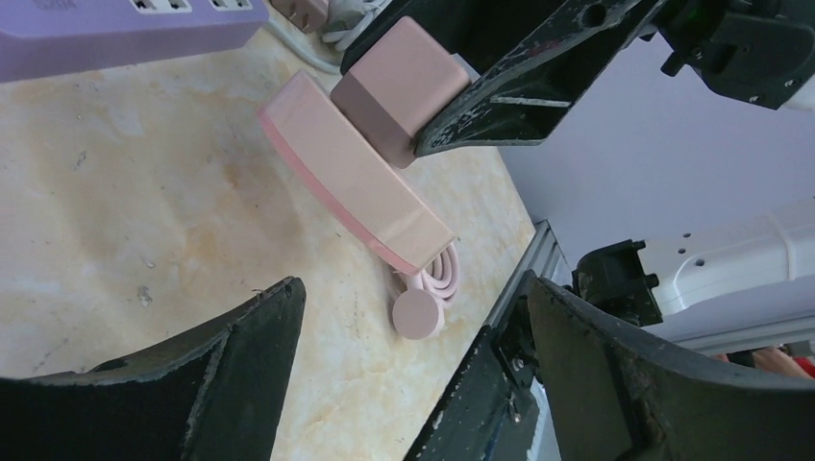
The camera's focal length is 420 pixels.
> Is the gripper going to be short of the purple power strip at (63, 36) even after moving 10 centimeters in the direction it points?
no
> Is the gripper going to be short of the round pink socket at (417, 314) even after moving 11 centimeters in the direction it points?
no
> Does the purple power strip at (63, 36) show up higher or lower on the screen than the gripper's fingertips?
higher
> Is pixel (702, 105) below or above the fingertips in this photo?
above
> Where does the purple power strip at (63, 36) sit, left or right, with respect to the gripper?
left
